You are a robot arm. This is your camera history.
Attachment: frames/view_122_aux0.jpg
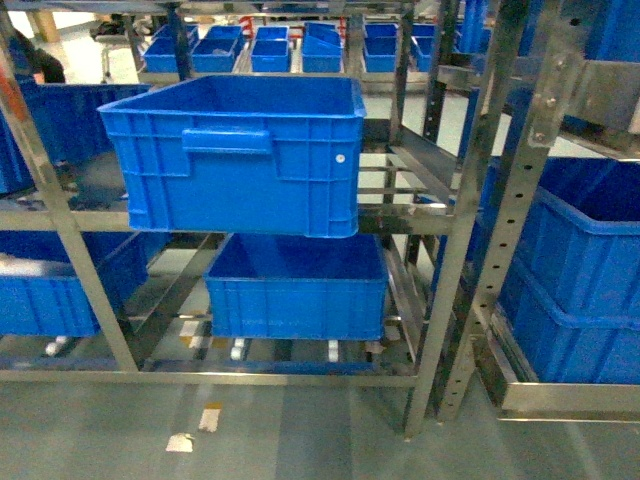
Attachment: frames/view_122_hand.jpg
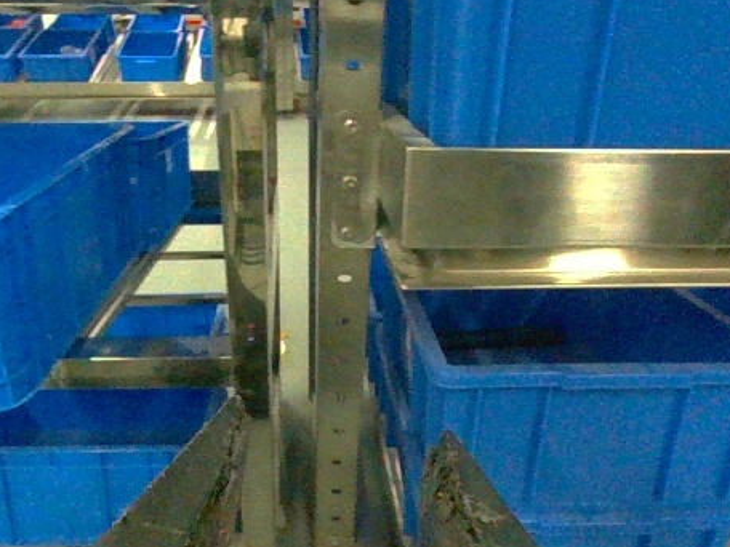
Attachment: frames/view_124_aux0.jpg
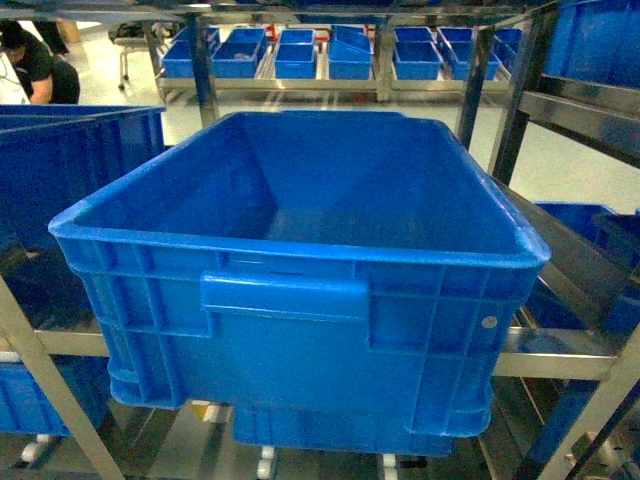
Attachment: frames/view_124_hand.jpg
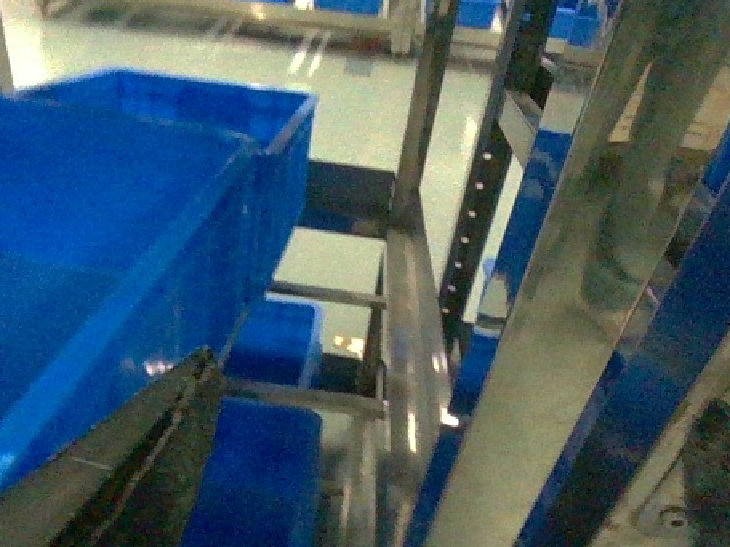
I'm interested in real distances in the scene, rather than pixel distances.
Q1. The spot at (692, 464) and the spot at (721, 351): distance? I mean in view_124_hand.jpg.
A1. Around 12.5 centimetres, point to point.

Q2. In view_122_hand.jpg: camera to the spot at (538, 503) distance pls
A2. Roughly 66.6 centimetres.

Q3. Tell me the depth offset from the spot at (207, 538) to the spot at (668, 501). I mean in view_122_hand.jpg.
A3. Looks like 60.5 centimetres.

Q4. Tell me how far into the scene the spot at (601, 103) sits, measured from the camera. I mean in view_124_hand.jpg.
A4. The depth is 16.9 centimetres.

